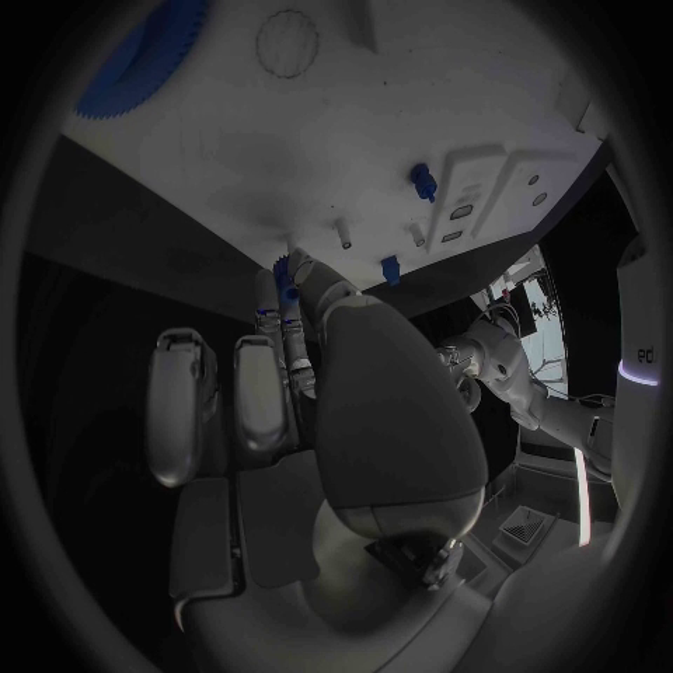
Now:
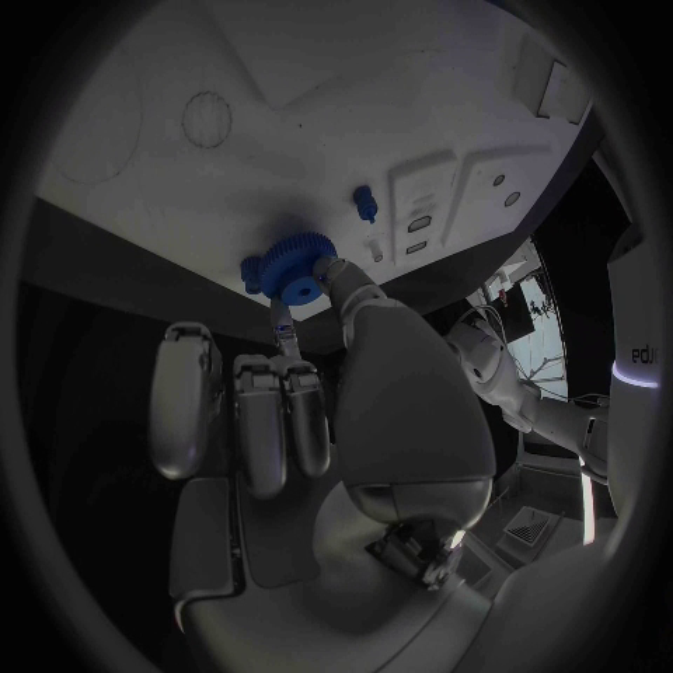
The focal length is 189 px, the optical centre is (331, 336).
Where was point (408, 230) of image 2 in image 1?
[450, 217]
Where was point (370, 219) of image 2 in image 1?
[430, 198]
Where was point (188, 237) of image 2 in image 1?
[224, 191]
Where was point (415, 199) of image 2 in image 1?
[464, 187]
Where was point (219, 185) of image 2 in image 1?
[278, 128]
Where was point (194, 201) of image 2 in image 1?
[242, 142]
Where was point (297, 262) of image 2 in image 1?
moved
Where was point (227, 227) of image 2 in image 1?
[274, 184]
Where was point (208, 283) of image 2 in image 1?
[235, 255]
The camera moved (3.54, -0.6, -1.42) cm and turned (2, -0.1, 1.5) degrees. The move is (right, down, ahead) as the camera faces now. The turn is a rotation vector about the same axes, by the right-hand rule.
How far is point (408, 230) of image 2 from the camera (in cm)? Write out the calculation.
Same point in image 1: (450, 217)
Lens distortion: too large to triangulate
Depth by eye ≈ 15.8 cm
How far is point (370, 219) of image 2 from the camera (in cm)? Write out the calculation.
Same point in image 1: (430, 198)
Lens distortion: too large to triangulate
Depth by eye ≈ 11.7 cm
